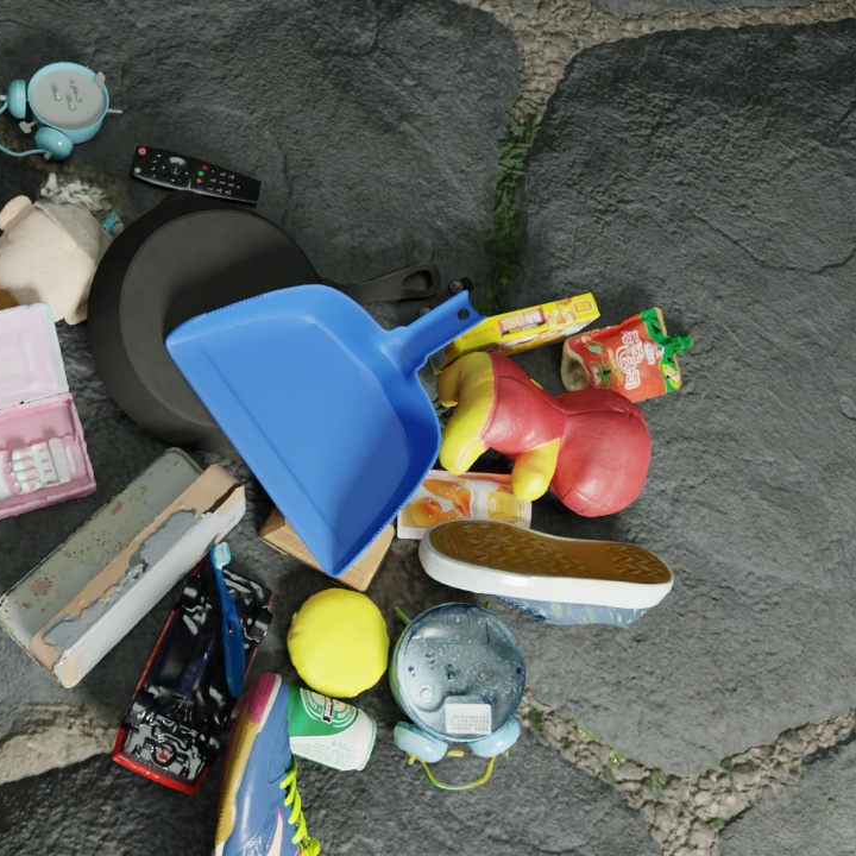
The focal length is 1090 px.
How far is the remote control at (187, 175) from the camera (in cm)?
105.6
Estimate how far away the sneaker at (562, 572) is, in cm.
98.1
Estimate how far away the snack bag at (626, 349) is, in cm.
109.6
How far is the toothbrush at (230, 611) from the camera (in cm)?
89.9
